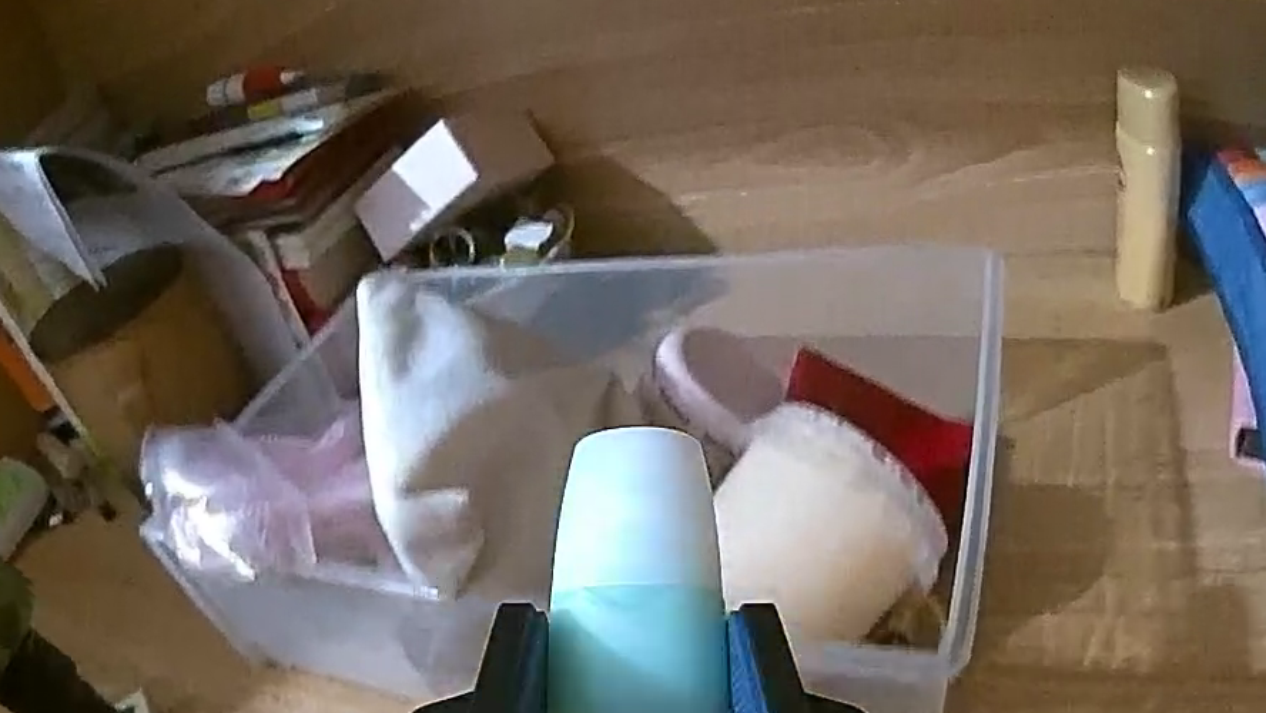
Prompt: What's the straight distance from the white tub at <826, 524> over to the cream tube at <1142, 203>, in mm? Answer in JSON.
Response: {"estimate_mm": 214}

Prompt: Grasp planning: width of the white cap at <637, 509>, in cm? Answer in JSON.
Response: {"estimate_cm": 2.2}

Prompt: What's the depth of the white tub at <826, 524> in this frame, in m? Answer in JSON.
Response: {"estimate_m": 0.206}

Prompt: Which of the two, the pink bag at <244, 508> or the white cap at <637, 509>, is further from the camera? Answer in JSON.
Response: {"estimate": "pink bag"}

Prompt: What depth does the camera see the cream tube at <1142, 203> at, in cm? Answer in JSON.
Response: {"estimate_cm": 30.1}

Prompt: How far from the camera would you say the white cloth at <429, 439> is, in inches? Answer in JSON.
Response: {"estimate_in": 7.9}

